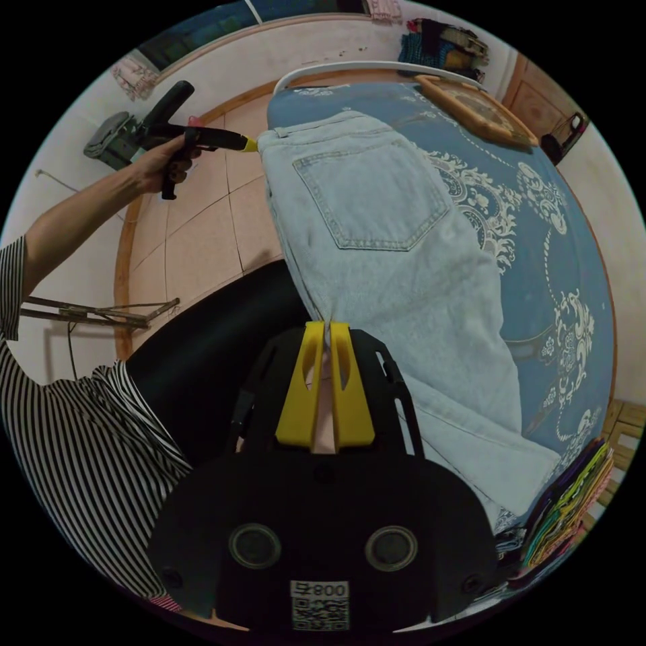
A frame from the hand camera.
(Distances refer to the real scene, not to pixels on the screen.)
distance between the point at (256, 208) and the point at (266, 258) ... 38.3cm
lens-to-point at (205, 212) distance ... 110.7cm
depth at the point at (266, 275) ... 26.9cm
